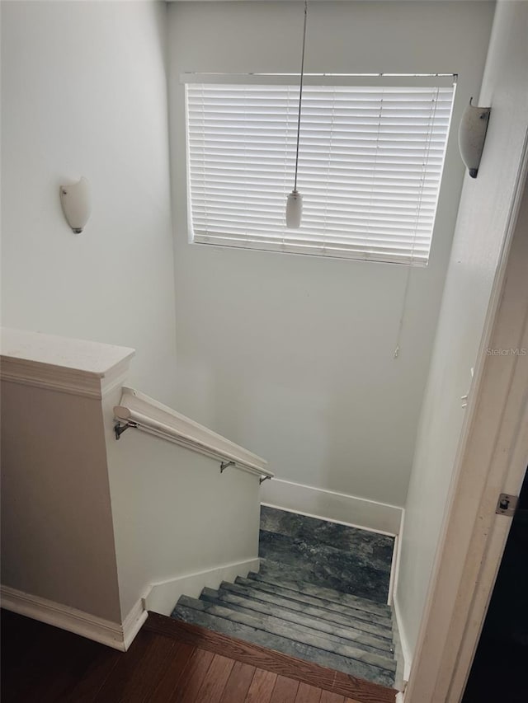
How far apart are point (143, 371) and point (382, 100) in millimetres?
2215

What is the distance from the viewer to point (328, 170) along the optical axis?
279 cm

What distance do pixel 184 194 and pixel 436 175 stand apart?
1.61m

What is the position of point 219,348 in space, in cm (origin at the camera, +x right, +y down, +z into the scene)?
(-33, -3, 339)

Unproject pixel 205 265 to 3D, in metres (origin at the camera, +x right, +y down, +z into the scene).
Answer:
(-0.42, -0.61, 3.18)

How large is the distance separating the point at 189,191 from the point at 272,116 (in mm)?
728

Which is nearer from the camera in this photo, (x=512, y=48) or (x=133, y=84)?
(x=512, y=48)

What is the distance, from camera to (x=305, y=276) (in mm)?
3004

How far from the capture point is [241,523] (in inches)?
109

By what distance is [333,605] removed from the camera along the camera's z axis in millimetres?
2740

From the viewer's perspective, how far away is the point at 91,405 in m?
1.23

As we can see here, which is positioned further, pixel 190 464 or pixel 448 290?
pixel 448 290

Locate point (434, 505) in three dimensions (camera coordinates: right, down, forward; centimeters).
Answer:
(67, 61, 177)

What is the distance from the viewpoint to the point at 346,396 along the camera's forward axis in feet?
10.7

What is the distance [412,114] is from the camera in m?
2.55

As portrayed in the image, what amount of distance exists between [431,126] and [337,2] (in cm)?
83

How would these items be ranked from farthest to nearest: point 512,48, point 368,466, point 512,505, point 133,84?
point 368,466 > point 133,84 > point 512,48 > point 512,505

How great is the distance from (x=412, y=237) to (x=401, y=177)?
37 centimetres

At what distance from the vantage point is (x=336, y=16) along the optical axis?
2439mm

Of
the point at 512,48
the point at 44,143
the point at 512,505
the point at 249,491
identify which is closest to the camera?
the point at 512,505

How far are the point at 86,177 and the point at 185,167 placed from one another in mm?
981

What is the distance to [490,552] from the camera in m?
1.19
